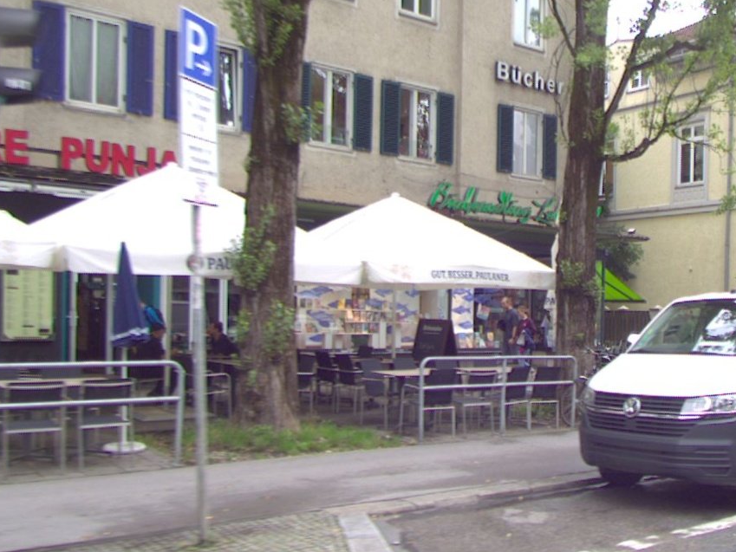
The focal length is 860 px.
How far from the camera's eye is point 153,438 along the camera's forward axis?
10124mm

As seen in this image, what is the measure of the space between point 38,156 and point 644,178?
23.1 meters

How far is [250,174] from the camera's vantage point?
415 inches

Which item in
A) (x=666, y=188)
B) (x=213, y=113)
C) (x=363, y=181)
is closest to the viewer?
(x=213, y=113)

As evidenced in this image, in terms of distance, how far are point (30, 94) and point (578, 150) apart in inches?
407

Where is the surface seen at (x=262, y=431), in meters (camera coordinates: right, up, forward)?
(-1.20, -1.74, 10.06)

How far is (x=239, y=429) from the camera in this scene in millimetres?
10098

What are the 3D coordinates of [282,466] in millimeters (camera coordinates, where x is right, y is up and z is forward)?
(-835, -1821, 8578)

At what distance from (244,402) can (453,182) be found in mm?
11251

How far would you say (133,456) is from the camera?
8.57m

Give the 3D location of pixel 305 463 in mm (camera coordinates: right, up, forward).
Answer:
(-615, -1840, 8792)

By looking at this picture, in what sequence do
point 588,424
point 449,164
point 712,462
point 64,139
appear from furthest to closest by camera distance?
point 449,164 → point 64,139 → point 588,424 → point 712,462

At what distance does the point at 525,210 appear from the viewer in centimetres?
2006

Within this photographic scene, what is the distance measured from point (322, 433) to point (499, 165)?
12.0 meters

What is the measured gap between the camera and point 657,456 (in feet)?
23.2

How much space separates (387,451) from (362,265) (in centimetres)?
318

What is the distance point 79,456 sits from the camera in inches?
330

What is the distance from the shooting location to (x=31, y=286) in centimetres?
1518

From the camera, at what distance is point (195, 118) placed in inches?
229

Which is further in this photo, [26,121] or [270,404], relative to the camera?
[26,121]

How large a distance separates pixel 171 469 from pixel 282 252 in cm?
305

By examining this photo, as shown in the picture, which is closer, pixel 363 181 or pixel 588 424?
pixel 588 424
